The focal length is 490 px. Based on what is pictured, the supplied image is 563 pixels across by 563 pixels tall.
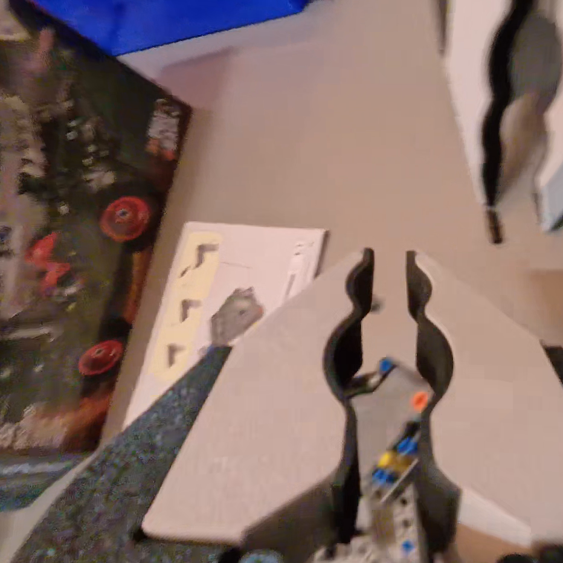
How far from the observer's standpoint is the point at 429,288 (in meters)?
0.112

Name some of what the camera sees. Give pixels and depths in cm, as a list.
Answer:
- lego box [0,260]: 32.3 cm
- booklet [239,291]: 31.2 cm

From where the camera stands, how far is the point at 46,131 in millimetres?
335

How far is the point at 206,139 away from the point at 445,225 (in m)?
0.213

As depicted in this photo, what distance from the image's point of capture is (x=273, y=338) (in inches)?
3.97

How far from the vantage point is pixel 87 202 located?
35.4 cm

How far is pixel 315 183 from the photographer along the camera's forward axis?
296 mm

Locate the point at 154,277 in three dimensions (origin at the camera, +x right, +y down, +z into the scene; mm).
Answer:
(-83, -1, 379)

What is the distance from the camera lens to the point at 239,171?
346 mm

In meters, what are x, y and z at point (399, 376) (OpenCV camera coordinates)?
(0.050, 0.039, 0.192)

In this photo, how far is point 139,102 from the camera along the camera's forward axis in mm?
373

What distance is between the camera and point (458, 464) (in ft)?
0.220

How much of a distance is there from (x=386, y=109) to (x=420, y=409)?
17.5 centimetres
